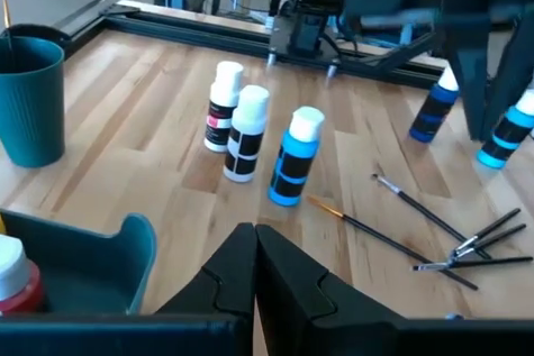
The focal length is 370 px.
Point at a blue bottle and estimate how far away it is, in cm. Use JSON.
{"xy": [301, 136], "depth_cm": 31.9}
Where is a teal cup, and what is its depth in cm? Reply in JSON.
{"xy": [19, 89], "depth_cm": 30.1}
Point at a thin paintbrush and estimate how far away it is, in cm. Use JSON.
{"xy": [314, 199], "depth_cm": 38.5}
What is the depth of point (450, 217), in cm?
39.1
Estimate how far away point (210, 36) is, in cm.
66.3
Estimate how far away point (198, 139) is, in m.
0.441
